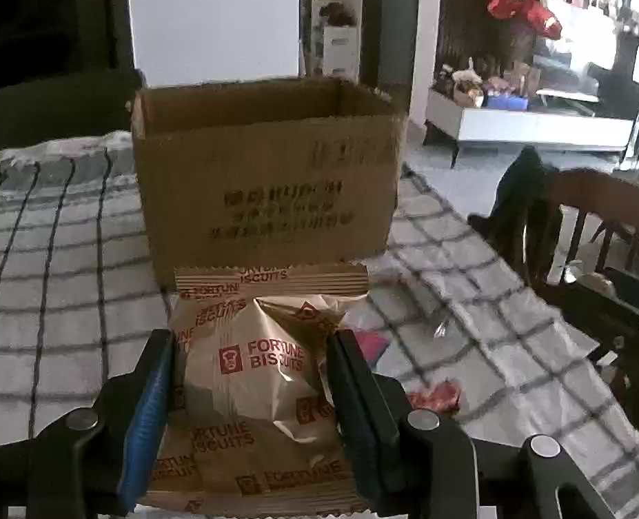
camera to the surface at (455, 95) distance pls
approx. 2179 mm
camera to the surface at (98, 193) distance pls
approx. 503 mm
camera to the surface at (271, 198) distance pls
approx. 345 mm
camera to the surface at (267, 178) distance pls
approx. 331 mm
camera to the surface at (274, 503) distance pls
approx. 93 mm
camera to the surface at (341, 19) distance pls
approx. 3369 mm
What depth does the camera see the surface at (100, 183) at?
approx. 522 mm
